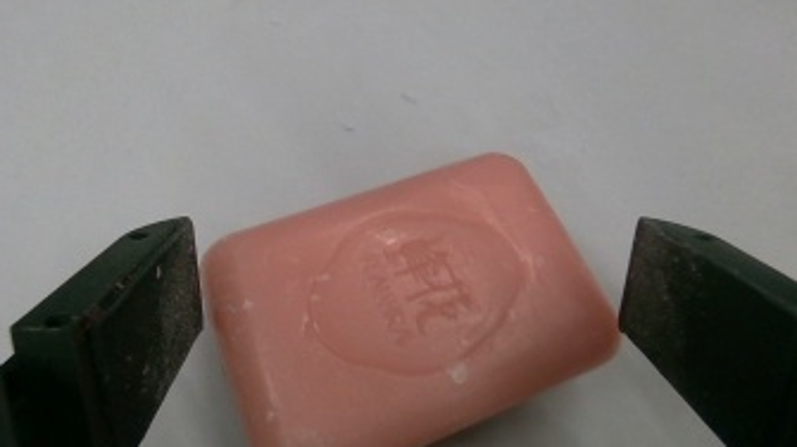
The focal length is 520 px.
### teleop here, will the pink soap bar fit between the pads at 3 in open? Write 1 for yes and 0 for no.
1

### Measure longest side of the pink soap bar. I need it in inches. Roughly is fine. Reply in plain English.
3 in, roughly.

